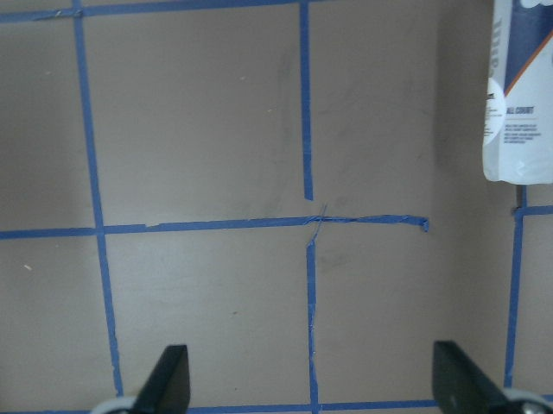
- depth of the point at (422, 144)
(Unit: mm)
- Approximately 446 mm
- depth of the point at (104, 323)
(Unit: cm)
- Approximately 49.2 cm
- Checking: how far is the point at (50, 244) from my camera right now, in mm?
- Approximately 474 mm
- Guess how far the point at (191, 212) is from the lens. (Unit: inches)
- Approximately 18.3 in
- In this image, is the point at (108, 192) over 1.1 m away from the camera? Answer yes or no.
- No
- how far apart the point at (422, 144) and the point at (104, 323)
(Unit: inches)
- Approximately 17.0 in
